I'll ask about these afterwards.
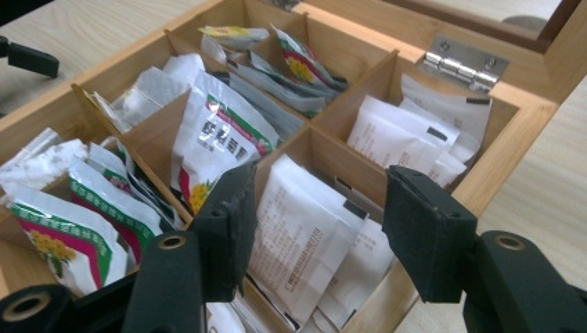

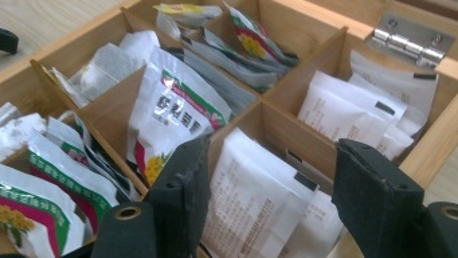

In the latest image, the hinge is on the right.
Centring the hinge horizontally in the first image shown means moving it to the left.
